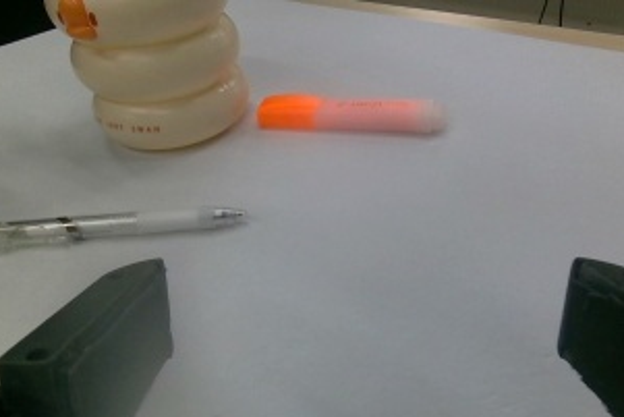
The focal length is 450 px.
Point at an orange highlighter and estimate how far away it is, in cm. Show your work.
Pixel: (297, 110)
Edge pixels: (258, 110), (444, 116)
Span in the image = √((444 - 258)² + (116 - 110)²) = 186 px
True span ≈ 11.9 cm
Depth = focal length · true span / span in the image = 450 · 11.9 / 186 = 28.8 cm
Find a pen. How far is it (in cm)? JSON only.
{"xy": [3, 235], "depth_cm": 22.6}
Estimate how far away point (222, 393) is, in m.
0.160
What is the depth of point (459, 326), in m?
0.173
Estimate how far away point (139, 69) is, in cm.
24.6
